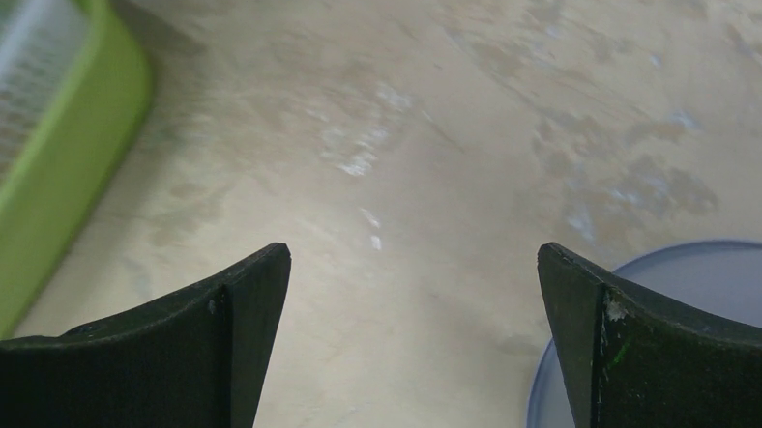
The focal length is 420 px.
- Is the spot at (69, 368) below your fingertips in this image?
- yes
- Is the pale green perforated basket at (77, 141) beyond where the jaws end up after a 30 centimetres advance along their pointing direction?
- no
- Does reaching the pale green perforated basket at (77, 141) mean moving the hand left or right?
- left
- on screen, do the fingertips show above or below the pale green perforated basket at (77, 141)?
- below
